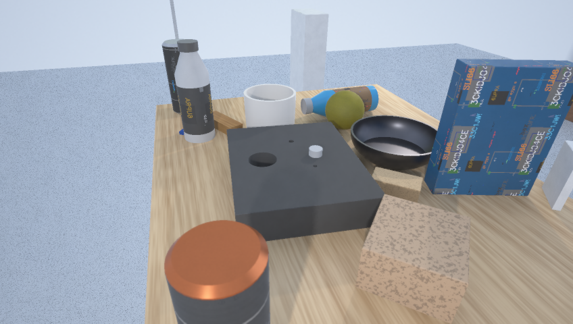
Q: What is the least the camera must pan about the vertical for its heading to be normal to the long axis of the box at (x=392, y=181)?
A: 25°.
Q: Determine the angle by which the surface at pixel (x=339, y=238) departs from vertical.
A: 90°.
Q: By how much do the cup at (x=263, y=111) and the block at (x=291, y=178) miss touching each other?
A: 0.5 centimeters.
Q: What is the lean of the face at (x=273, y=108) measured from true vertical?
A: 0°.
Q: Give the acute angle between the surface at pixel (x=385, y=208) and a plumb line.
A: 90°.
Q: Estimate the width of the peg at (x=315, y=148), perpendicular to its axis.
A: 1.8 centimeters.
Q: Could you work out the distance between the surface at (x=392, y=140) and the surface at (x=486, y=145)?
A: 16.8 centimeters.
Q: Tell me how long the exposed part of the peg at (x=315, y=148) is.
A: 0.9 centimeters.
